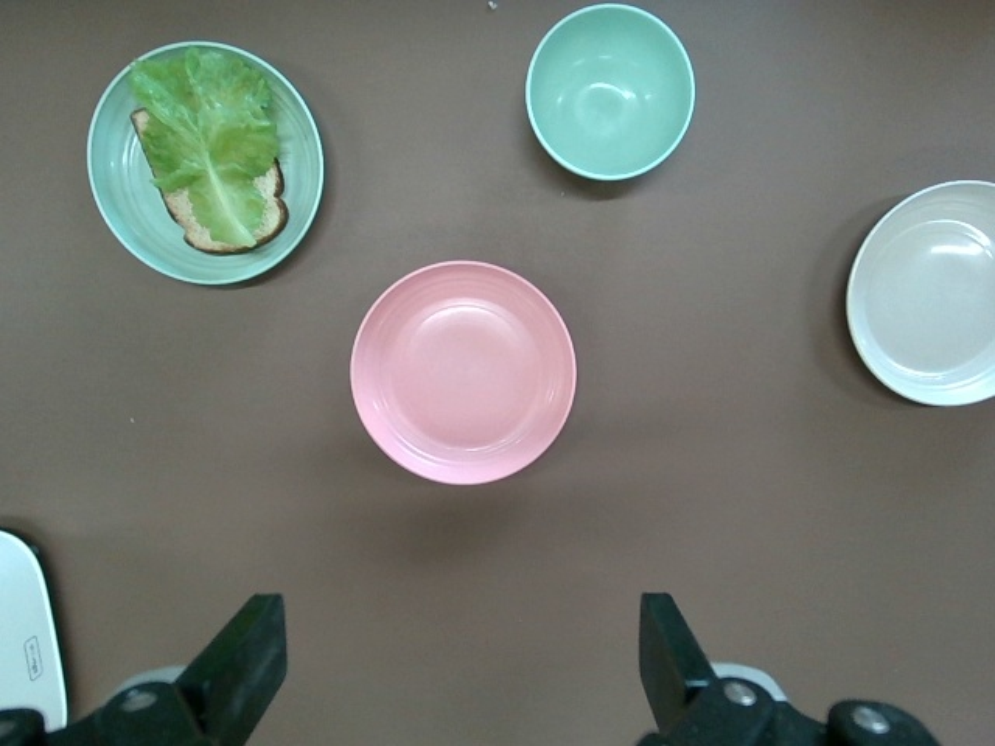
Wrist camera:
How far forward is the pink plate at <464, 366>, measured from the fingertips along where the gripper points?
0.390 m
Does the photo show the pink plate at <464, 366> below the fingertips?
no
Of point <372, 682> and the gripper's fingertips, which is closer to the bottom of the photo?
point <372, 682>
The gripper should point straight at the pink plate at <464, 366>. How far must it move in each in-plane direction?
0.025 m left / 0.041 m up
